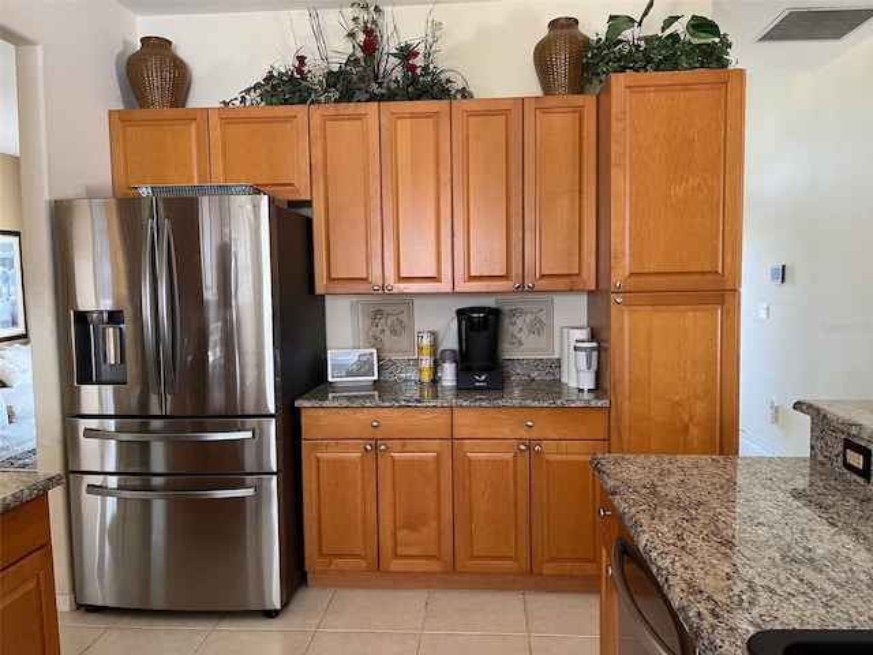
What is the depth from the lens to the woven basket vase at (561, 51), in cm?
266.8
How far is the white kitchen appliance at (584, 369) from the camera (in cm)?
263.1
